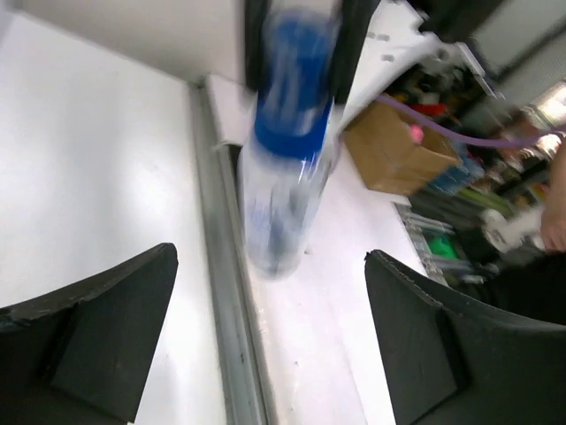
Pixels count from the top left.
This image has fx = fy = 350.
How far left/right must the TCP travel to sit in line with the bottle seen at (287, 150)? Use a full sentence. The lateral shift required before the jaws line up with the bottle seen at (287, 150) is 0.8cm to the right.
